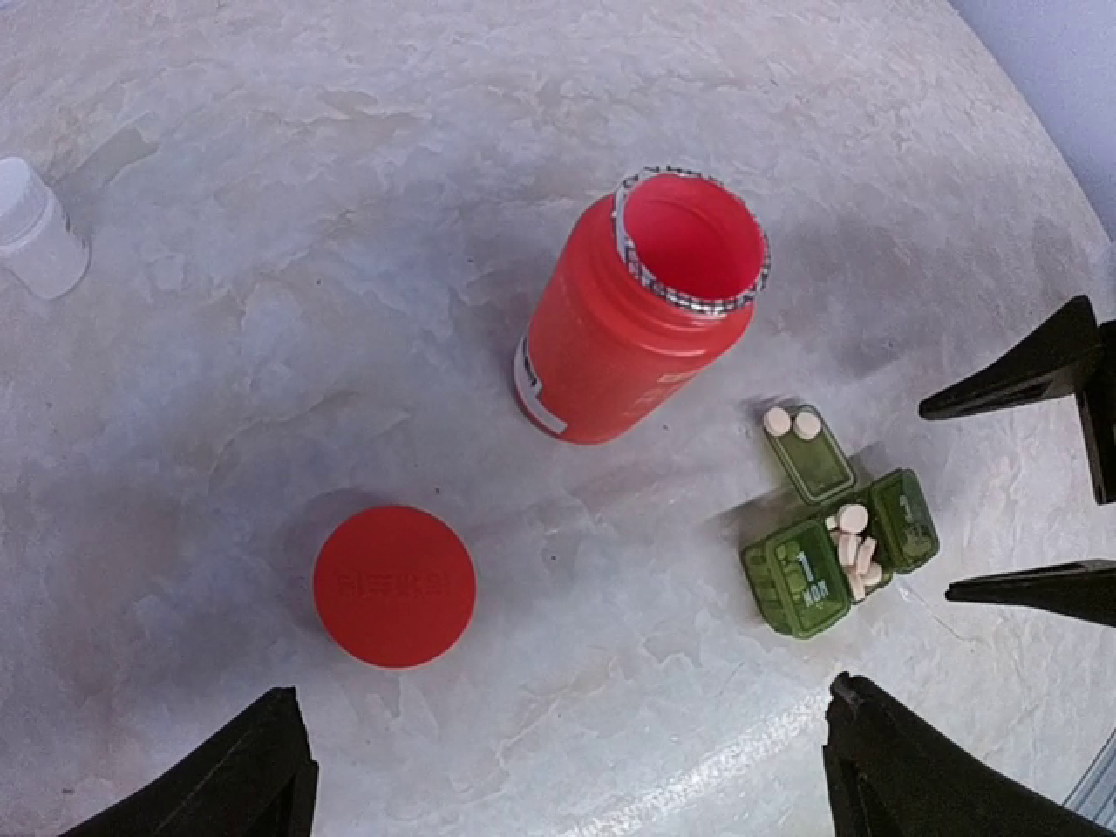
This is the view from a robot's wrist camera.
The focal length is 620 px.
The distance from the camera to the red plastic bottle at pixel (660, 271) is 141 mm.
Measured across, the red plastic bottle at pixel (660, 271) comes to 48 mm.
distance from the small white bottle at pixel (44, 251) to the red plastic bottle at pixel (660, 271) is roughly 219 mm
